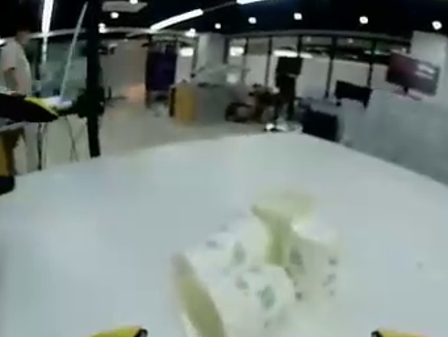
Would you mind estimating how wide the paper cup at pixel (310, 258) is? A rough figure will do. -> 5 cm
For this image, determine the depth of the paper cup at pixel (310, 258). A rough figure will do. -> 23 cm
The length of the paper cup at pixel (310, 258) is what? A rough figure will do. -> 8 cm
